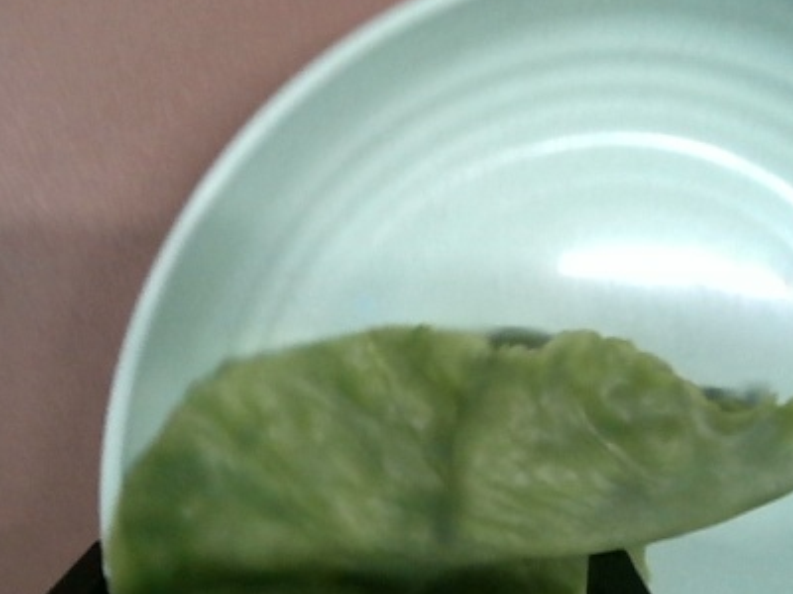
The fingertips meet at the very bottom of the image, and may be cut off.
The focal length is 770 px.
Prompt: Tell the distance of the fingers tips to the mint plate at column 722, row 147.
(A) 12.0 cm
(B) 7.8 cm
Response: (A) 12.0 cm

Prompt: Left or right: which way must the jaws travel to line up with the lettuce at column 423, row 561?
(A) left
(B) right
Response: (B) right

